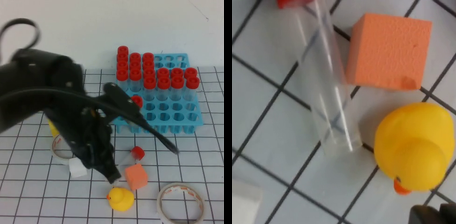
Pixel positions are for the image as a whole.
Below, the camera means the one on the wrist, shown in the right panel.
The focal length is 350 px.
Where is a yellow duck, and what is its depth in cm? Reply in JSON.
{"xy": [414, 145], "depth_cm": 18.1}
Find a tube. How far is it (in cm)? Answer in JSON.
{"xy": [326, 86], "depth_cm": 22.1}
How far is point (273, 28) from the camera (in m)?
0.22
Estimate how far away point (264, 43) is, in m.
0.22
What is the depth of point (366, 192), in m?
0.23
